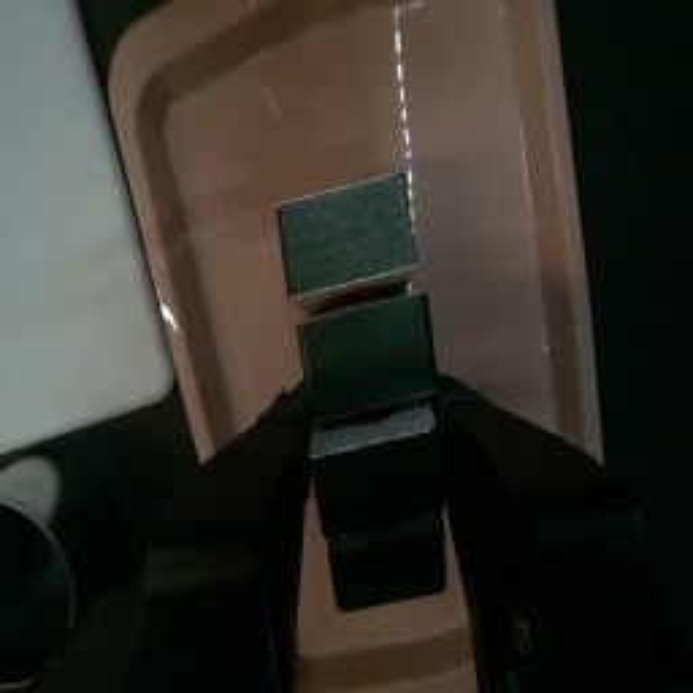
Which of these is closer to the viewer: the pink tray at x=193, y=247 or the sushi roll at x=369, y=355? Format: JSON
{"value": "sushi roll"}
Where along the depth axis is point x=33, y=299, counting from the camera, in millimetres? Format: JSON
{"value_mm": 163}
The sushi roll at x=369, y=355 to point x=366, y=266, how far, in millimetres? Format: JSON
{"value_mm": 17}
